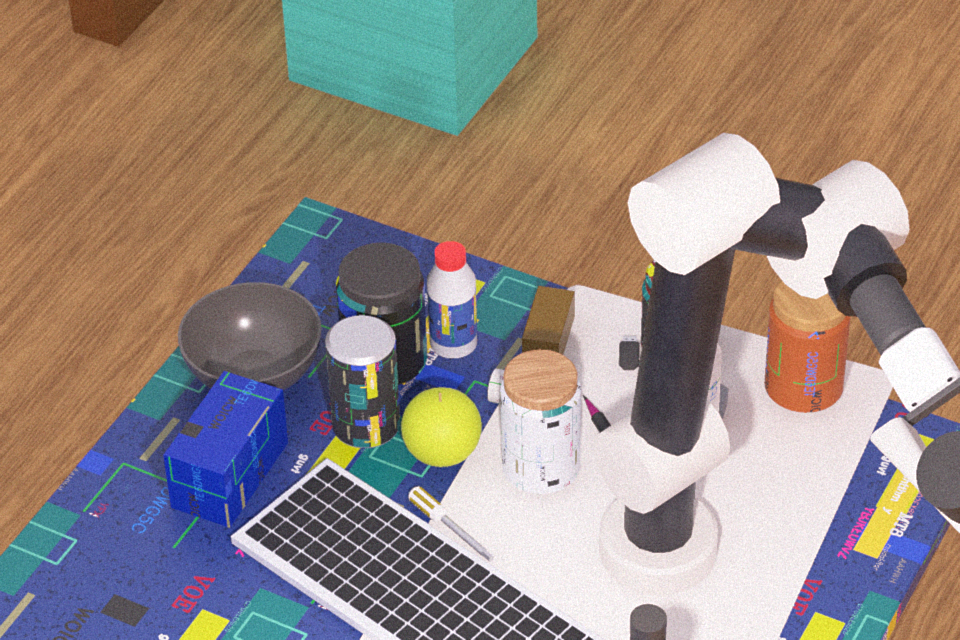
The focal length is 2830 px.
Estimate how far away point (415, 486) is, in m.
2.694
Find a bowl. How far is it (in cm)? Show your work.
Pixel: (250, 334)
Endpoints: (178, 334), (320, 336)
Size in the image = sqrt((320 - 178)^2 + (336 - 334)^2) = 142 px
True size: about 13.9 cm
Depth = focal length * true size / size in the image = 2830 * 13.9 / 142 = 277.0 cm
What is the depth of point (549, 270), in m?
4.009
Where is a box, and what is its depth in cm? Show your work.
Pixel: (226, 449)
Endpoints: (182, 511), (269, 385)
Size in the image = sqrt((269 - 182)^2 + (511 - 385)^2) = 153 px
True size: about 14.4 cm
Depth = focal length * true size / size in the image = 2830 * 14.4 / 153 = 266.4 cm
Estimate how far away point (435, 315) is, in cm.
278.4
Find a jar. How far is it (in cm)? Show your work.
Pixel: (805, 351)
Endpoints: (767, 344), (846, 351)
Size in the image = sqrt((846 - 767)^2 + (351 - 344)^2) = 79 px
True size: about 7.6 cm
Depth = focal length * true size / size in the image = 2830 * 7.6 / 79 = 272.3 cm
